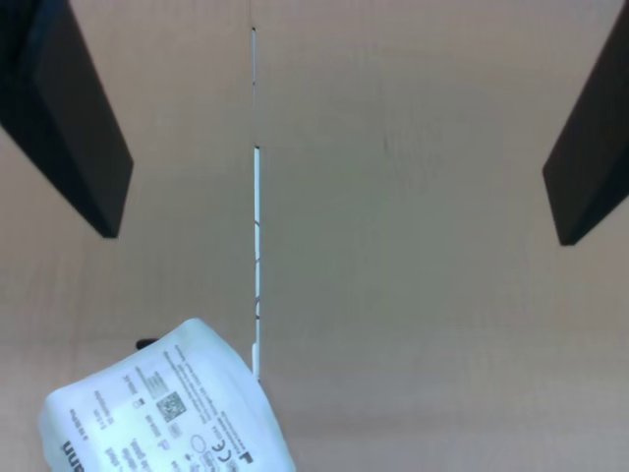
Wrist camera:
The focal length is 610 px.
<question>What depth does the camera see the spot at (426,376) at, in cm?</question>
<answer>28.1 centimetres.</answer>
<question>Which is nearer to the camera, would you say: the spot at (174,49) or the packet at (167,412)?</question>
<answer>The packet at (167,412).</answer>
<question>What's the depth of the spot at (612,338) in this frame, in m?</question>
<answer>0.310 metres.</answer>
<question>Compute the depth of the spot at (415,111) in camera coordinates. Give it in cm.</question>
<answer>35.1 centimetres.</answer>
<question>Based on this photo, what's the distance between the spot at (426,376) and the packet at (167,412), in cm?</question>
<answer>12.0 centimetres.</answer>
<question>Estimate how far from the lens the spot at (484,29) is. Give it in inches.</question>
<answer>15.5 inches.</answer>
